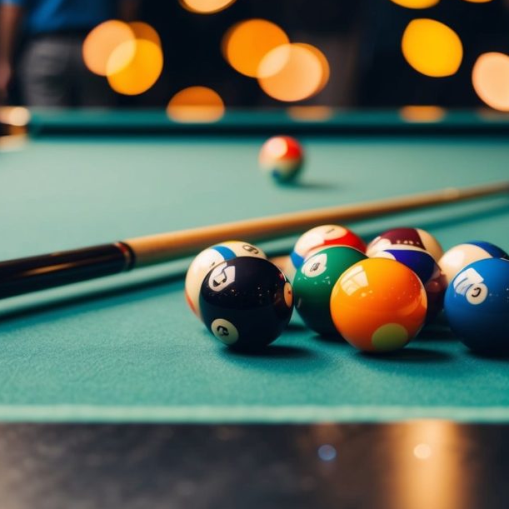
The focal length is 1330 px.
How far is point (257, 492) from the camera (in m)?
0.614
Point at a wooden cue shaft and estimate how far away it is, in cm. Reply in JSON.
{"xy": [301, 220], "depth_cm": 111.6}
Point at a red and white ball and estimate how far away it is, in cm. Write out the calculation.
Position in the image: (323, 241)
Endpoints: (291, 250), (356, 234)
Span in the image = √((356 − 291)² + (250 − 234)²) = 67 px
Real span ≈ 4.8 cm
Distance = focal length × real span / span in the image = 1330 × 4.8 / 67 = 95.3 cm
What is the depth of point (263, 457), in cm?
63.3
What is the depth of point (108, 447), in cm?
63.7
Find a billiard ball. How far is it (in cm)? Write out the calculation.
Position in the image: (378, 305)
Endpoints: (330, 308), (427, 301)
Span in the image = √((427 − 330)² + (308 − 301)²) = 97 px
Real span ≈ 6.0 cm
Distance = focal length × real span / span in the image = 1330 × 6.0 / 97 = 82.3 cm
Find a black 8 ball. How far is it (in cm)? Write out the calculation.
Position in the image: (246, 302)
Endpoints: (209, 271), (281, 332)
Span in the image = √((281 − 209)² + (332 − 271)²) = 94 px
Real span ≈ 5.8 cm
Distance = focal length × real span / span in the image = 1330 × 5.8 / 94 = 82.1 cm
